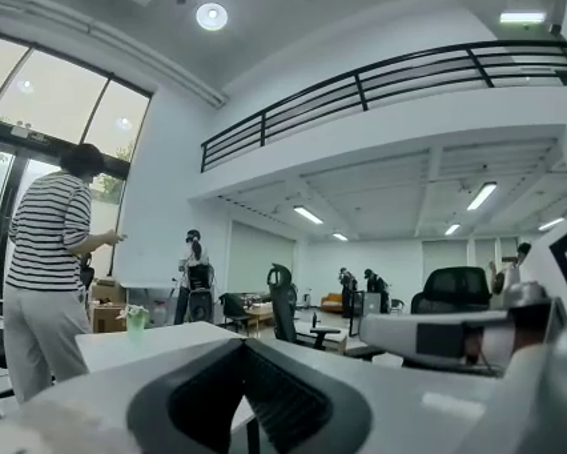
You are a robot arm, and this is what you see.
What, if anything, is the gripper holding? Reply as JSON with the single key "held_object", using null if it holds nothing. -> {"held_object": null}
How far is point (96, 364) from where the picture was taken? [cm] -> The camera is 36 centimetres from point (96, 364).
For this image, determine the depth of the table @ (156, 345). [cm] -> About 62 centimetres from the camera.
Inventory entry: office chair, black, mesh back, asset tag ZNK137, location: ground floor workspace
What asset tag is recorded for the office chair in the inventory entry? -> Asset tag ZNK137
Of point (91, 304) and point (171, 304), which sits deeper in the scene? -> Point (171, 304) is further.
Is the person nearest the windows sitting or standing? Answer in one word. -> Standing
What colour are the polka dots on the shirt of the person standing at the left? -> The shirt doesn't have polka dots; it has horizontal dark and white stripes.
